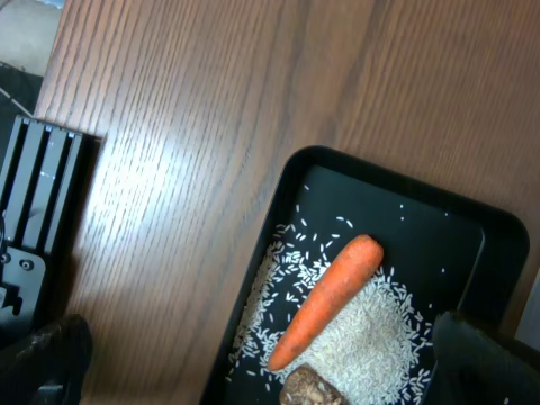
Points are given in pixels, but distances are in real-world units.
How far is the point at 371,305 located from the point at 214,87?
0.732 feet

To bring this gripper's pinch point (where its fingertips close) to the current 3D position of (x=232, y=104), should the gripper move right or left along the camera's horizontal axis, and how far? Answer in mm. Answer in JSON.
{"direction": "left", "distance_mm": 29}

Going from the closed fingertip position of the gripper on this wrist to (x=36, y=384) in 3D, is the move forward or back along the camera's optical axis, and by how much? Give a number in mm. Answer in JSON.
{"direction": "back", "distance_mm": 23}

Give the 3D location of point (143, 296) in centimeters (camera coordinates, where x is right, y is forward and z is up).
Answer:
(-11.0, 31.4, -8.2)

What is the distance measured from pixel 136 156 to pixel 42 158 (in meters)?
0.07

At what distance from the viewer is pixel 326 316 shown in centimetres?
29.0

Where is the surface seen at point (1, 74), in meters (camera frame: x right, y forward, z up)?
(-0.825, 1.096, 0.393)

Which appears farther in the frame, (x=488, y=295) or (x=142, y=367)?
(x=142, y=367)

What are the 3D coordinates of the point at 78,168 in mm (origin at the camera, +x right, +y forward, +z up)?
(-158, 297, 28)

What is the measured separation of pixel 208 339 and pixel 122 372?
84mm

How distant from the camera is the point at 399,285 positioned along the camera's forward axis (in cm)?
30.2

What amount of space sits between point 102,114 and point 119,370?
0.735 feet

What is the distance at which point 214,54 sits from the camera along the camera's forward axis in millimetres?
306

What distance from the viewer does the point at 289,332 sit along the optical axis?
29.6 centimetres

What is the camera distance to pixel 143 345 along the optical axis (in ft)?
1.03

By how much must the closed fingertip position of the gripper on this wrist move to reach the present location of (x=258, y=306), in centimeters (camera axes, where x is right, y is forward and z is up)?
(-0.7, 21.3, -5.4)

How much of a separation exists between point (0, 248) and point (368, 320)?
29.9 cm

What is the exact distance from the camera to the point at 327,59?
0.30 metres

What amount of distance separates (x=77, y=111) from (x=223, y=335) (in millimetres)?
231

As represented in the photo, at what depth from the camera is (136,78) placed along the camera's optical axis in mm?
307

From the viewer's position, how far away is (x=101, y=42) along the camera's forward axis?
0.31 m

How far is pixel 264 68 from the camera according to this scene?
305 millimetres

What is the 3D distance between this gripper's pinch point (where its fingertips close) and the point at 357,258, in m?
0.20
